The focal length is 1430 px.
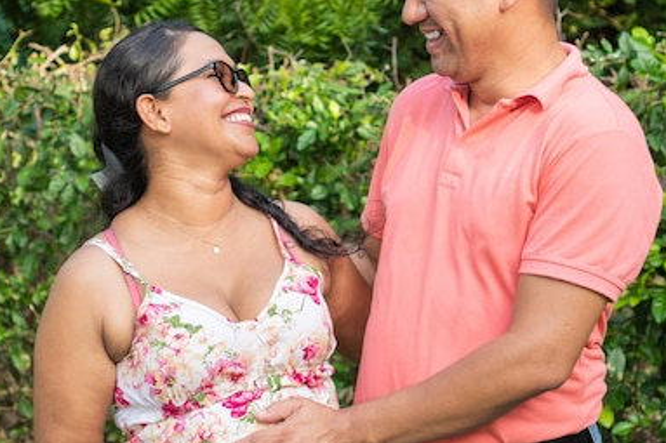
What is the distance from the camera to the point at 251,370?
267 cm

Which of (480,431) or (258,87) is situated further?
(258,87)

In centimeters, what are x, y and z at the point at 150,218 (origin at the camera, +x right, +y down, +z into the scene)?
(-36, -1, 283)

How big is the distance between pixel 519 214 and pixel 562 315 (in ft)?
0.62

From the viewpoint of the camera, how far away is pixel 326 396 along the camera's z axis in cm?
277

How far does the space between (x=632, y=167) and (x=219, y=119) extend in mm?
831

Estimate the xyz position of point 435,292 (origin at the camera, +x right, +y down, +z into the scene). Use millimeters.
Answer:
(182, 126, 2547)

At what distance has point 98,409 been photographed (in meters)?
2.67

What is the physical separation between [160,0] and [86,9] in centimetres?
50

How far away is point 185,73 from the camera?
2812 mm

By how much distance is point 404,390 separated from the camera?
8.25 ft

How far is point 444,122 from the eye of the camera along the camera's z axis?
2.69m

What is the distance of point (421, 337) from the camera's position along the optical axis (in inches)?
101

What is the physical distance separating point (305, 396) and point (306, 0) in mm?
5108

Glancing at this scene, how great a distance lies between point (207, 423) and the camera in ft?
8.72

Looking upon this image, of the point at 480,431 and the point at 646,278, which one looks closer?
the point at 480,431

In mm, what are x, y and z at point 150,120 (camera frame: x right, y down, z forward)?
(-360, -199, 2820)

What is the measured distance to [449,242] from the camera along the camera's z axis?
2.54 m

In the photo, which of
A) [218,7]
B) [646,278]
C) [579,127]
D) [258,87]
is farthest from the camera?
[218,7]

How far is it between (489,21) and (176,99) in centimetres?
64

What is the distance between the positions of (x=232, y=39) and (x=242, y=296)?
5228 millimetres

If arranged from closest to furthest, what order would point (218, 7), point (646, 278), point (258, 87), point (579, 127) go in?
point (579, 127)
point (646, 278)
point (258, 87)
point (218, 7)
